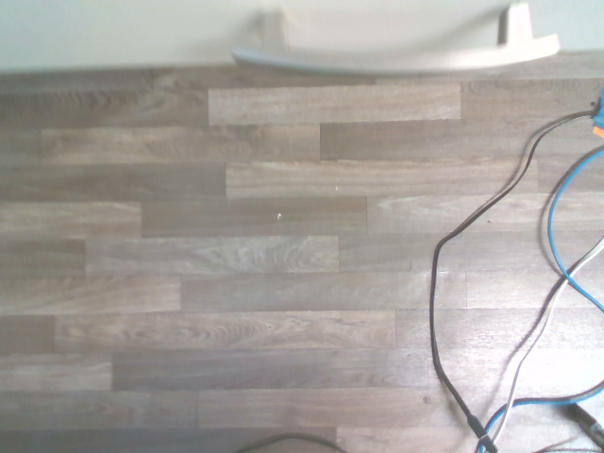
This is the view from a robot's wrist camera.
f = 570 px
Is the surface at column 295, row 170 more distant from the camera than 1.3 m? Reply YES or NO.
NO
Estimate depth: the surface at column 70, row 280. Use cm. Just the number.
101.2
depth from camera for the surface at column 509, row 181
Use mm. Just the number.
1002
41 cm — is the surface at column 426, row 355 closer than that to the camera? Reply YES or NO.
NO
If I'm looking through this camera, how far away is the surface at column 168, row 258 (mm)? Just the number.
1008
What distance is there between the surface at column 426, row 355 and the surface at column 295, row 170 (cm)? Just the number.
39.4
